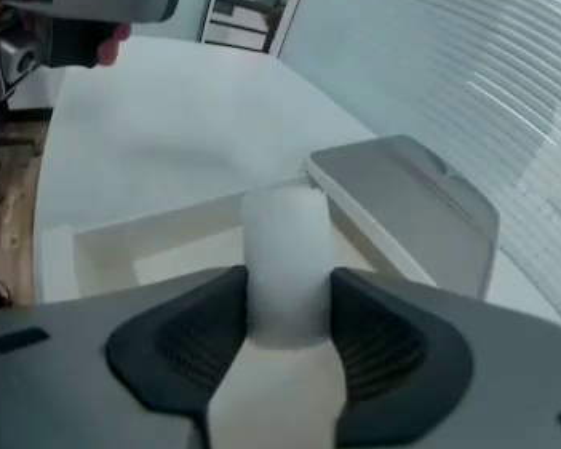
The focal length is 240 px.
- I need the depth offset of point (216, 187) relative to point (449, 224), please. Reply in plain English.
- The additional distance from the camera to point (216, 187), beyond point (449, 224), is 5.2 cm.
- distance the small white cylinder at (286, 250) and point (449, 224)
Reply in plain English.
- The segment joining the small white cylinder at (286, 250) and point (449, 224) has a length of 21.0 cm.
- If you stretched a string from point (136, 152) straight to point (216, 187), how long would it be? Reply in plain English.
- The distance separating point (136, 152) and point (216, 187) is roughly 10.8 cm.
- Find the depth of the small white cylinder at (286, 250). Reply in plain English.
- The small white cylinder at (286, 250) sits 10.0 cm from the camera.
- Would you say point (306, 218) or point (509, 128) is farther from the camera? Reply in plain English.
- Out of point (306, 218) and point (509, 128), the one further from the camera is point (509, 128).
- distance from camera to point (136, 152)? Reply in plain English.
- The estimated depth of point (136, 152) from the camera is 25.7 cm.
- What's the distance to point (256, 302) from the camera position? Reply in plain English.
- The camera sees point (256, 302) at a depth of 10.5 cm.
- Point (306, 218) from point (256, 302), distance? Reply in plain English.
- Between point (306, 218) and point (256, 302), the distance is 4.2 cm.
